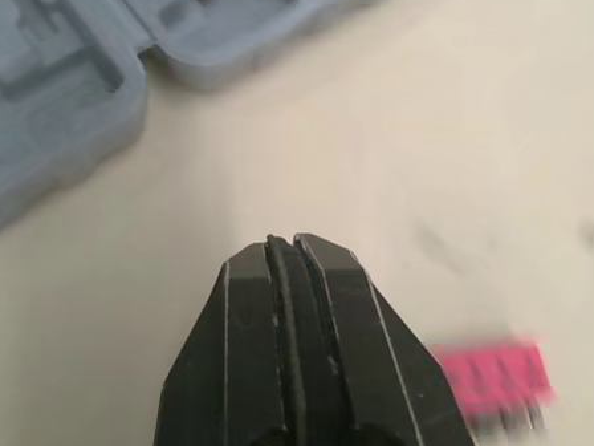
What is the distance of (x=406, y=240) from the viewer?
0.562 ft

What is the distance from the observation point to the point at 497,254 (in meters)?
0.17

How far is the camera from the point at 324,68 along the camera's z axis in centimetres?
19.3

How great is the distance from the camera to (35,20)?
17.3 centimetres

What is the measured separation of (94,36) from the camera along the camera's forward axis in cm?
16.6

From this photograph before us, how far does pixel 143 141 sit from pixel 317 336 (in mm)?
126

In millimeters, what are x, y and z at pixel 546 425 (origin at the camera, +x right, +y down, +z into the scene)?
(69, 56, 154)

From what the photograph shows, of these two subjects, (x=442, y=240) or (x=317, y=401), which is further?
(x=442, y=240)

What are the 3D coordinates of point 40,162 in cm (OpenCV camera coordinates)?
(-7.7, -1.8, 15.0)

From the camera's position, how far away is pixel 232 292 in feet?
0.23

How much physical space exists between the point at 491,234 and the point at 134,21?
139 mm

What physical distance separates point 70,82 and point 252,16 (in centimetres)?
7.0

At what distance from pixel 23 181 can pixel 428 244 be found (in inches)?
5.00

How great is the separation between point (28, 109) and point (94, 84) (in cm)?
2.3

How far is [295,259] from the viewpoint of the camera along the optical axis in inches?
3.09

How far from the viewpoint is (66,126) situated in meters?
0.16

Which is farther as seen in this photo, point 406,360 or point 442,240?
point 442,240

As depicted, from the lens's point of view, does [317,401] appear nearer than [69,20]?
Yes

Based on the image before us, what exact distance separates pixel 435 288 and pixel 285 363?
112 millimetres

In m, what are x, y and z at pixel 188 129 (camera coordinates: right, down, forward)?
(-0.038, -0.032, 0.177)

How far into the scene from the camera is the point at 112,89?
0.553 ft
